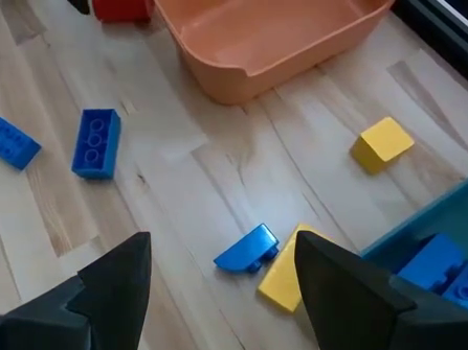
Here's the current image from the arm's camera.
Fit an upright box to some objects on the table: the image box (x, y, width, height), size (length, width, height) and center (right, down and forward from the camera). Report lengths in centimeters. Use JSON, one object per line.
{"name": "yellow toy block", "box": [350, 117, 64, 57], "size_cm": [3.6, 3.1, 3.0], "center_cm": [11.9, -2.1, 30.0]}

